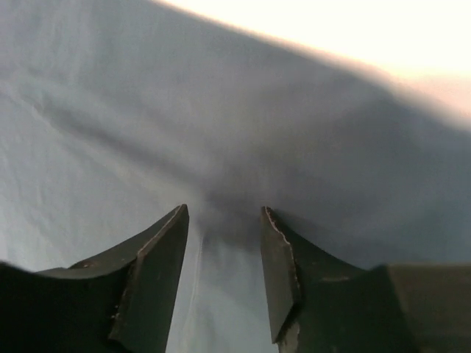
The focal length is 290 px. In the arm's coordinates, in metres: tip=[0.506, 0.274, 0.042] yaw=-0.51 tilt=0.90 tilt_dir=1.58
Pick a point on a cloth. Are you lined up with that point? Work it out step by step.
Cloth: pixel (141, 109)
Where the gripper would land if lowered straight down: (241, 206)
Gap right in the picture ≈ -0.076 m
Gap up in the picture ≈ 0.057 m
Picture right, in the arm's axes = (cos(yaw), sin(yaw)) = (cos(-0.51), sin(-0.51)) = (0.873, -0.488)
Picture up, in the arm's axes = (-sin(yaw), cos(yaw)) = (0.488, 0.873)
Move = gap right * picture right + gap up * picture up = -0.076 * (0.873, -0.488) + 0.057 * (0.488, 0.873) = (-0.039, 0.087) m
New position = tip + move = (0.506, 0.274) + (-0.039, 0.087) = (0.467, 0.361) m
Distance to move = sqrt((-0.039)^2 + 0.087^2) = 0.095 m
Lined up (within 0.02 m)? 0.095 >= 0.02, so no
